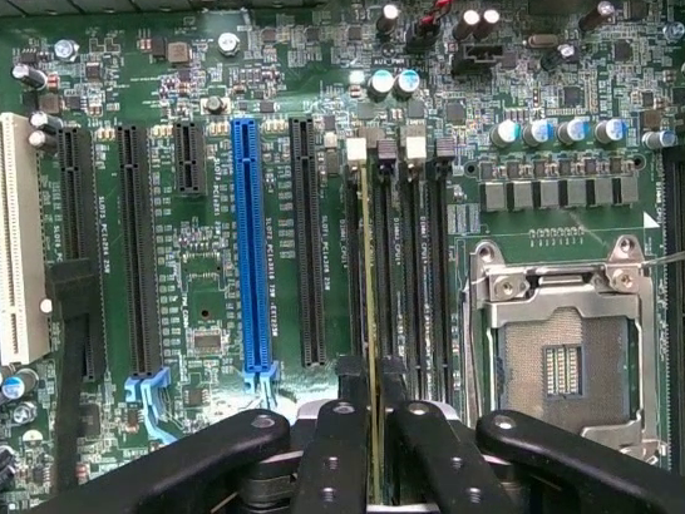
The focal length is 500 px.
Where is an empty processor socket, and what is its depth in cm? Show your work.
Location: (566, 352)
Opposite edges: (487, 351), (655, 345)
Size in the image = √((655 − 487)² + (351 − 345)²) = 168 px
Real size ≈ 6.8 cm
Distance from the camera = focal length × real size ÷ size in the image = 500 × 6.8 ÷ 168 = 20.2 cm
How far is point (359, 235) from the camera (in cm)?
18.5
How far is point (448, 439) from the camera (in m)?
0.095
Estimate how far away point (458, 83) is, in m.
0.187
